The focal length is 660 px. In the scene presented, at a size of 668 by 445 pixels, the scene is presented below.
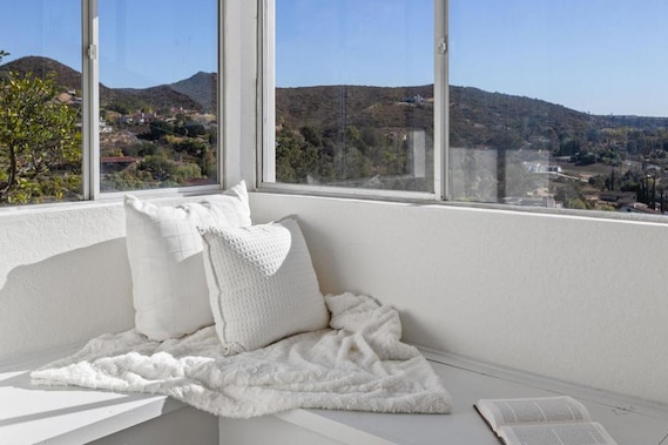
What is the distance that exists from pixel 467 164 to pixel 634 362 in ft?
2.69

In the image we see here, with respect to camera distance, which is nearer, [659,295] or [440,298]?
[659,295]

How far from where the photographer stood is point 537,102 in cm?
210

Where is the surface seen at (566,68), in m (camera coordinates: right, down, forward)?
(0.71, -0.47, 2.03)

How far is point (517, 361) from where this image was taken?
2.08m

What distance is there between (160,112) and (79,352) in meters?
1.02

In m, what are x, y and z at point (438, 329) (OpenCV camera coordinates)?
(0.36, 0.37, 2.26)

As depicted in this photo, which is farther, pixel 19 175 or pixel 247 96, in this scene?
pixel 247 96

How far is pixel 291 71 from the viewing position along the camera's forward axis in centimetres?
282

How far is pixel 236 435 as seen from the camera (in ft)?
6.50

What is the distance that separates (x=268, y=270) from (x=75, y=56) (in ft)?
3.34

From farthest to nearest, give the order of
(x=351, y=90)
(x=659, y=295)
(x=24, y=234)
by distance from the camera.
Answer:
1. (x=351, y=90)
2. (x=24, y=234)
3. (x=659, y=295)

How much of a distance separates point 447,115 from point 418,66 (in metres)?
0.22

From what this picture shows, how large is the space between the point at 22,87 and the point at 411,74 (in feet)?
4.39

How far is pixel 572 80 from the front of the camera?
202 centimetres

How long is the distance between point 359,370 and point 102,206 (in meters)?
1.11

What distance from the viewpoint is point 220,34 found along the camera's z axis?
2.90m

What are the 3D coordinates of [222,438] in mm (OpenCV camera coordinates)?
(-343, 664, 2018)

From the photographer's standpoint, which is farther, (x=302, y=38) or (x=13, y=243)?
(x=302, y=38)

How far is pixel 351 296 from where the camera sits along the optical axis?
2.43 m

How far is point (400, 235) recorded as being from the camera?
2333 mm

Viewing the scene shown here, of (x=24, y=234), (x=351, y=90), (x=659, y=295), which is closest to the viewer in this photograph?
(x=659, y=295)

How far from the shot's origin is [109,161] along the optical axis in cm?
246
